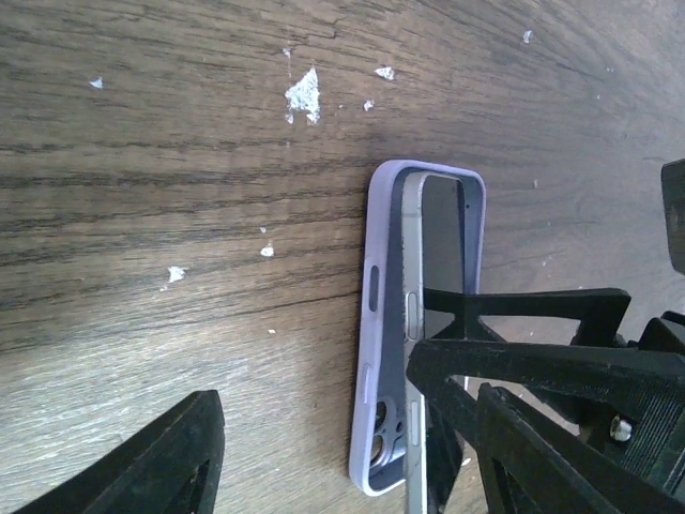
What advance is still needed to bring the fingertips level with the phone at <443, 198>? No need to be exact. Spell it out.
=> four inches
